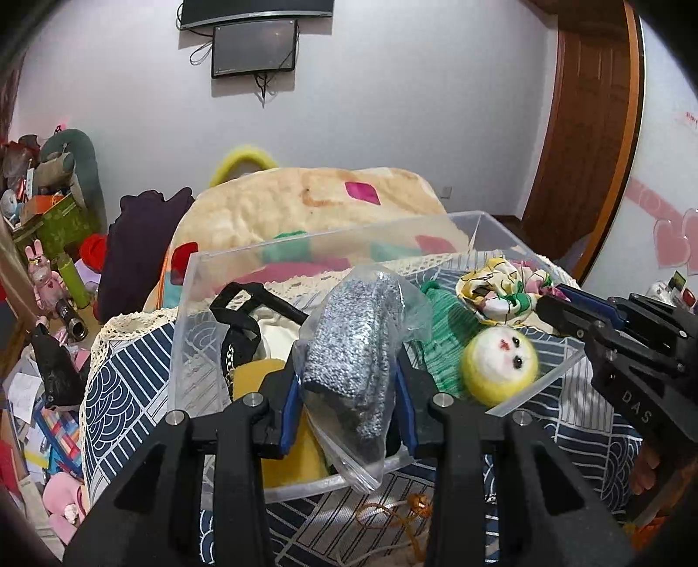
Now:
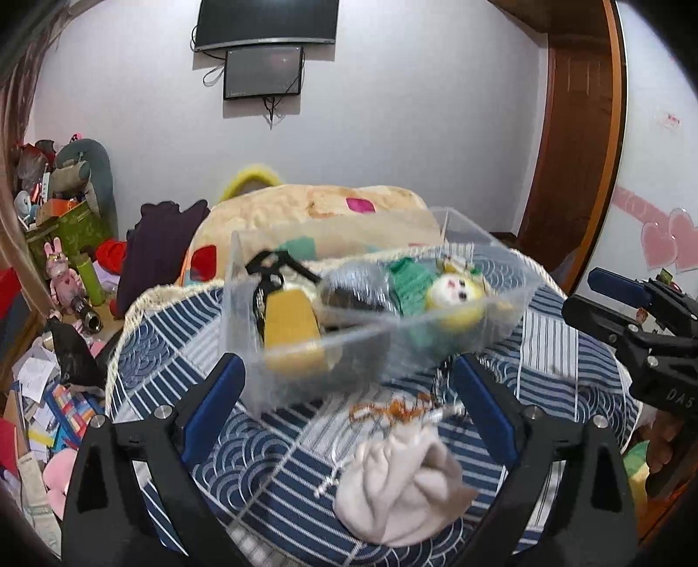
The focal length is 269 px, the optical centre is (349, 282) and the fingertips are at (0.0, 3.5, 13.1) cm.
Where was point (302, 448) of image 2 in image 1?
[299, 545]
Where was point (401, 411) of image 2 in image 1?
[420, 507]
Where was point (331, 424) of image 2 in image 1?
[333, 521]
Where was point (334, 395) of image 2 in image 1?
[335, 491]
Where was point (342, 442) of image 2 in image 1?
[348, 541]
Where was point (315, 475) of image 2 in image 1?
out of view
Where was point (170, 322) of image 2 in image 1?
[133, 366]
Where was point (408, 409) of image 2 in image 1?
[427, 502]
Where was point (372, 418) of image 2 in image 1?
[384, 515]
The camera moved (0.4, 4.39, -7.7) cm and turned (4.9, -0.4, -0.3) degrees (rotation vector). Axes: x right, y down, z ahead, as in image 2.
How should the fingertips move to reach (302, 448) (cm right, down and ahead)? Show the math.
Match in image 1: (299, 545)
Lens distortion: too large to triangulate
Depth by eye ≈ 15.9 cm
Right of the camera ≈ -3.3 cm
Down from the camera ≈ 11.5 cm
Offset = (right, down, depth) − fingertips = (-3.3, 11.5, 15.9) − (0.0, 3.5, 13.1) = (-3.3, 8.0, 2.8) cm
Would closing now pinch that exact spot? no
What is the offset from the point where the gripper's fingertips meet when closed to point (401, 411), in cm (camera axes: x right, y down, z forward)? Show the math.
Match in image 1: (420, 507)
Lens distortion: too large to triangulate
Depth by eye ≈ 17.7 cm
Right of the camera ≈ 3.8 cm
Down from the camera ≈ 9.4 cm
Offset = (right, down, depth) − fingertips = (3.8, 9.4, 17.7) − (0.0, 3.5, 13.1) = (3.8, 5.9, 4.6) cm
Would closing now pinch that exact spot? no
